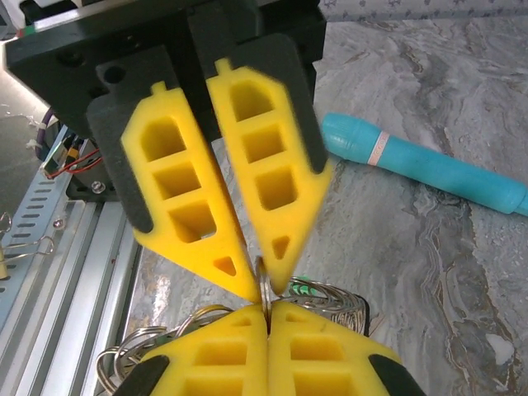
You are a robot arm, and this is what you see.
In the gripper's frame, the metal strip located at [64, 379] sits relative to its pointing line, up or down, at 15.1 cm down.
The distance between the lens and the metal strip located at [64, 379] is 23.7 cm.
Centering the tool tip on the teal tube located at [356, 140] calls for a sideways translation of 9.4 cm right.
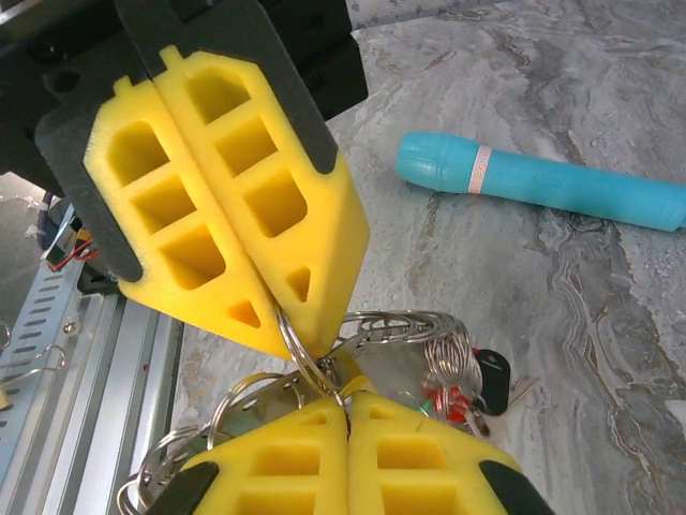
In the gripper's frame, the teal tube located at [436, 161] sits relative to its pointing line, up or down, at 0.2 cm up.
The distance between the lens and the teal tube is 32.0 cm.
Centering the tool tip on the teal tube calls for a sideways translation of 7.1 cm right.
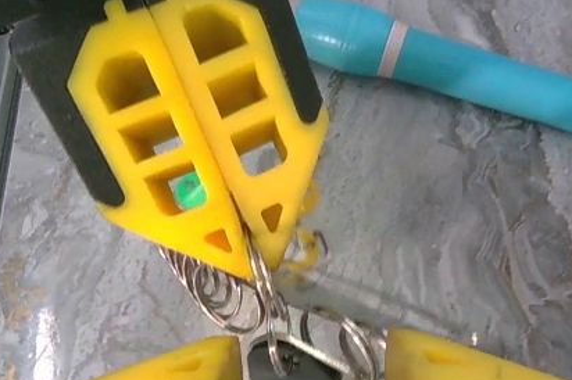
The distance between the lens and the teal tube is 33.4 cm.
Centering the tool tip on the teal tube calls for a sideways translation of 2.8 cm right.
